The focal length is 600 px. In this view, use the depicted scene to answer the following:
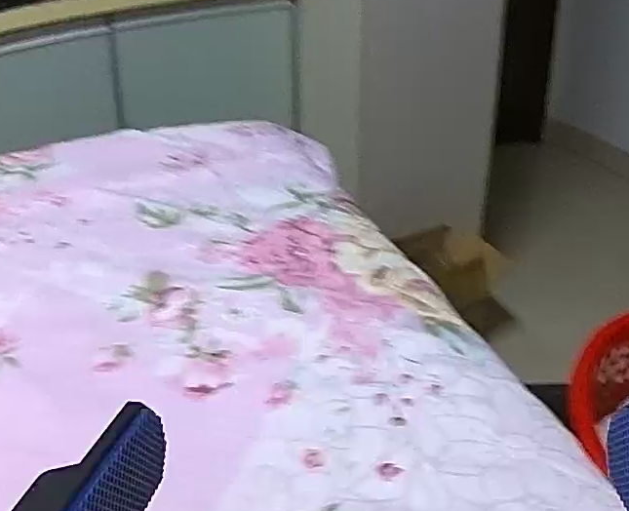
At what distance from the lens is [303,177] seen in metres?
0.48

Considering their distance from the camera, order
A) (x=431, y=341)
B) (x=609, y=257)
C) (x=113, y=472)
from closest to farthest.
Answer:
1. (x=113, y=472)
2. (x=431, y=341)
3. (x=609, y=257)

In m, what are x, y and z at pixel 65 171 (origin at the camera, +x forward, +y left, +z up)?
(0.493, 0.220, 0.073)

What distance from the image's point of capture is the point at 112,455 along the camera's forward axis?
92 mm

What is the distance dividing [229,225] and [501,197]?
1.69 m

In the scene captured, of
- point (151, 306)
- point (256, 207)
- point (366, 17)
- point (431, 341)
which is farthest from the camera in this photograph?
point (366, 17)

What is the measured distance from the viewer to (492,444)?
0.782ft

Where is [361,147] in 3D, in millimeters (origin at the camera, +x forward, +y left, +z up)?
(1083, -84, 196)

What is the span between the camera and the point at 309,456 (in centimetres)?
23.7

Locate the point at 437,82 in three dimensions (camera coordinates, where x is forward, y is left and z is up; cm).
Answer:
(107.5, -22.6, 32.4)

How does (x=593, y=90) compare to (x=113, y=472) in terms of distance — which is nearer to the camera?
(x=113, y=472)

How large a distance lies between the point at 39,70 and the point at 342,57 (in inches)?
22.58

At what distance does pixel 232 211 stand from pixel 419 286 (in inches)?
6.13

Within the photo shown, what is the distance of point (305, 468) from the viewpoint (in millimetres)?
232

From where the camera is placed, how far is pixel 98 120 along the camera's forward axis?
3.656 ft

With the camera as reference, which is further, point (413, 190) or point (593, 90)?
point (593, 90)

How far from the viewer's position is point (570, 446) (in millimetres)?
239

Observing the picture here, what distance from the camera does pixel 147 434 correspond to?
0.344ft

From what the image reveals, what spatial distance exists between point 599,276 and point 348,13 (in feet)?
3.35

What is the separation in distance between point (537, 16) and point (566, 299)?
1302 mm

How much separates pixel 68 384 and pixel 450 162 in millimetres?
1014

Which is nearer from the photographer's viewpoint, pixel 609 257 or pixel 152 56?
pixel 152 56

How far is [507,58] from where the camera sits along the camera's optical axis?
219.1cm
